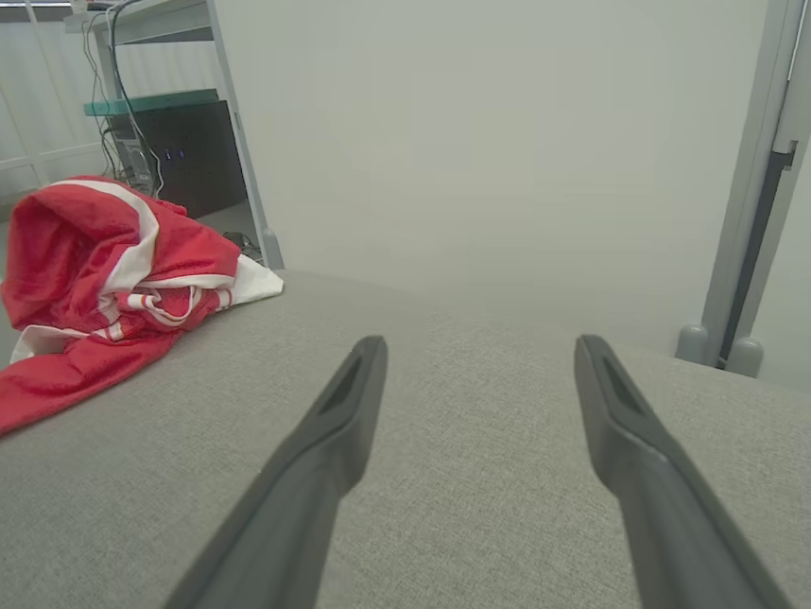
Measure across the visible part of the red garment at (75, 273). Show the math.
Real size ≈ 17.7 cm
Opposite edges: (31, 194), (132, 375)
Apparent size = √((132 − 31)² + (375 − 194)²) = 207 px
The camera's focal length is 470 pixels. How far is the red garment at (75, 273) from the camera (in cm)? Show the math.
Distance from the camera = focal length × real size / apparent size = 470 × 17.7 / 207 = 40.2 cm
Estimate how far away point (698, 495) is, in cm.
6.8
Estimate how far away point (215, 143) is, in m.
2.085
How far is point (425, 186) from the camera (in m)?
0.842
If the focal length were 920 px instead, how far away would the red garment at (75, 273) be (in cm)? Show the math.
Distance from the camera = focal length × real size / apparent size = 920 × 17.7 / 207 = 78.7 cm
